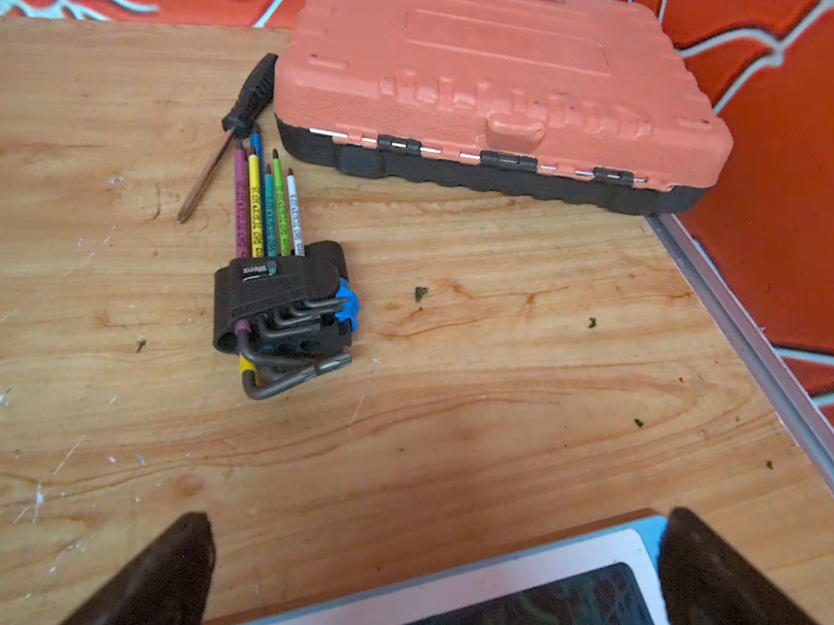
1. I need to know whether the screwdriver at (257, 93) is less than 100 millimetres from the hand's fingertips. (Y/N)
N
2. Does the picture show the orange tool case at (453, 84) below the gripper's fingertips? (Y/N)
N.
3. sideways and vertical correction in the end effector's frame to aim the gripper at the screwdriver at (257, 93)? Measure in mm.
Move 118 millimetres left and 49 millimetres up.
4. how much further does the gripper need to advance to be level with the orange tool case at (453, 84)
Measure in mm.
It's 212 millimetres.
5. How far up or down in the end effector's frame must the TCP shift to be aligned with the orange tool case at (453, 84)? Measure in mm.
Move the gripper 58 millimetres up.
